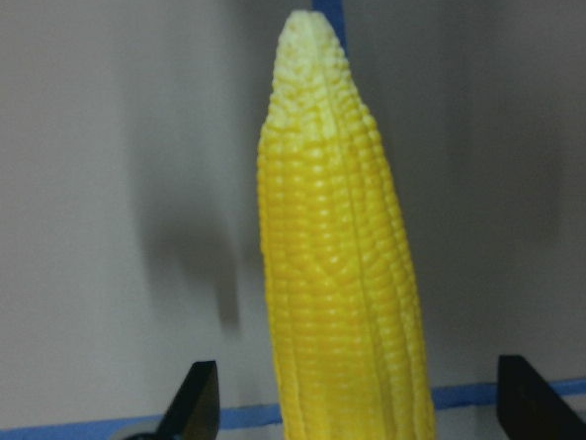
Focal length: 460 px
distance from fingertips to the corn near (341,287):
0.05 m.
